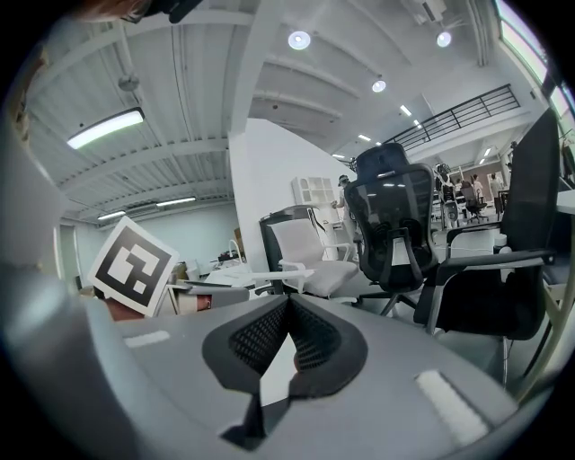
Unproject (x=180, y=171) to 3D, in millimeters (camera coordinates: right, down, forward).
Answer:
(-2422, -1261, 2415)

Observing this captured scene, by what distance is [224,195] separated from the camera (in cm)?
449.6

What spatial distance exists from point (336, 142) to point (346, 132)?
2.204 feet

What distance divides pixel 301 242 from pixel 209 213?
428.6 centimetres

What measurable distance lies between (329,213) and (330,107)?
4.74 m

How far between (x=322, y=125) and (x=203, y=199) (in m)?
5.98

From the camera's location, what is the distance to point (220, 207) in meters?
4.49

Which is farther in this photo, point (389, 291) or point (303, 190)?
point (303, 190)

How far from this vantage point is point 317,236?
132.3cm

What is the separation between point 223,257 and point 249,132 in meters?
2.69

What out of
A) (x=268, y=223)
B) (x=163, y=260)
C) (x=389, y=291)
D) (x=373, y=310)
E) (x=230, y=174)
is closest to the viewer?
(x=163, y=260)

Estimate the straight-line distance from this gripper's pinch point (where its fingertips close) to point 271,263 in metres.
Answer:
1.64

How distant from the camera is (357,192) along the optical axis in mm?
729

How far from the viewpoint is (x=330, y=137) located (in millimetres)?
5713

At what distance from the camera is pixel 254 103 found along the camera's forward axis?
11.777ft

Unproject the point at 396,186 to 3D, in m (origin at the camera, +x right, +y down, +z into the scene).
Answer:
(0.562, -0.216, 0.583)

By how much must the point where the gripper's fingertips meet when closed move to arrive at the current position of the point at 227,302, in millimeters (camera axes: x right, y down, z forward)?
(-70, 41, 44)

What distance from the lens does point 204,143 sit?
1.86 metres

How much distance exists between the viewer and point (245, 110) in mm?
1308

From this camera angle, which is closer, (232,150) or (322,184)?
(232,150)

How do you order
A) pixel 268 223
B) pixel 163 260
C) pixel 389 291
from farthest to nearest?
pixel 268 223
pixel 389 291
pixel 163 260

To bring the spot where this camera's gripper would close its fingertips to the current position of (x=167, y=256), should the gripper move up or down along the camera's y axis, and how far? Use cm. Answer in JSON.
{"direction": "up", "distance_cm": 2.7}

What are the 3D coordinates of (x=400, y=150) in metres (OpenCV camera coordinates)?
(0.586, -0.407, 0.537)

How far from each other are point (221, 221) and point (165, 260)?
4916 millimetres

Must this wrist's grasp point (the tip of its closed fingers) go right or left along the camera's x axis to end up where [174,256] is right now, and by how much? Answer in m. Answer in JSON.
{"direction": "left", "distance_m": 0.099}

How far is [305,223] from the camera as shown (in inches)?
53.09

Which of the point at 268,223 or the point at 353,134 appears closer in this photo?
the point at 268,223
